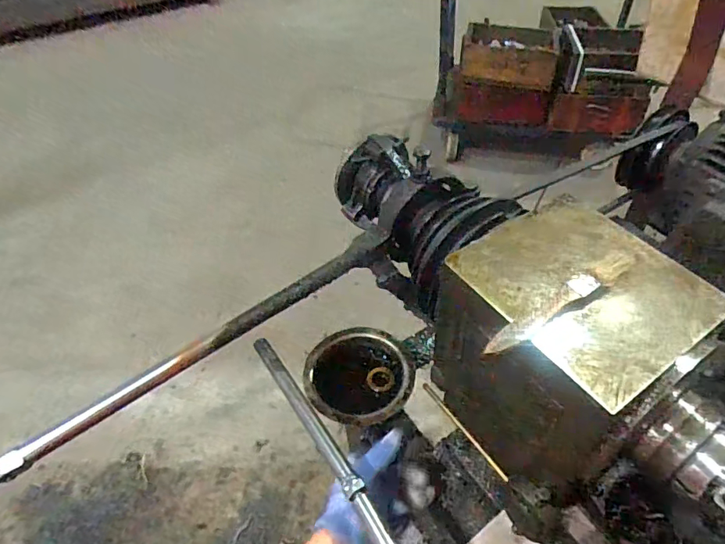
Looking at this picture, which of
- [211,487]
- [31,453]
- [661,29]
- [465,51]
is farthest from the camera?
[465,51]

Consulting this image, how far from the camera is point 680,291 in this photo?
1.174ft

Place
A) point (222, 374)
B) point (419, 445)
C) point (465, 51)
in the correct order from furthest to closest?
point (465, 51)
point (222, 374)
point (419, 445)

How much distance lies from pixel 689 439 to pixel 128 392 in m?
0.450

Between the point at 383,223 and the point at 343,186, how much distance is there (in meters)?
0.099

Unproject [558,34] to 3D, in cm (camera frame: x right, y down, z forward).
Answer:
(79.4, -95.6, 191.3)

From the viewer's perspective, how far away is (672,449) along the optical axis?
33.3 centimetres

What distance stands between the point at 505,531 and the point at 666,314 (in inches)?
11.56

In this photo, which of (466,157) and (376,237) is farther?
(466,157)

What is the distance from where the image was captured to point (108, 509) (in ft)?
4.369

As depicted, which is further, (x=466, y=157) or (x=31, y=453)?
(x=466, y=157)

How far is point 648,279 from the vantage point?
0.369 metres

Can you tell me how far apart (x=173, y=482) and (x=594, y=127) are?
1.834 meters

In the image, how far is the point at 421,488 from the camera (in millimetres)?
503

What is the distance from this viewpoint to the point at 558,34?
1.920 meters

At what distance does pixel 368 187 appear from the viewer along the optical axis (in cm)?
57.6

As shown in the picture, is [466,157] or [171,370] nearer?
[171,370]

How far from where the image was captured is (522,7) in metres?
2.283

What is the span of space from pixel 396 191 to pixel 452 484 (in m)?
0.346

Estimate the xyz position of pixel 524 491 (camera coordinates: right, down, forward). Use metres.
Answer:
(0.147, 0.198, 0.431)

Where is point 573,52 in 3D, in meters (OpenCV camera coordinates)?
(0.814, -0.846, 1.825)

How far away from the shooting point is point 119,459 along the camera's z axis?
1330mm

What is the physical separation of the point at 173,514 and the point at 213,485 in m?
0.108
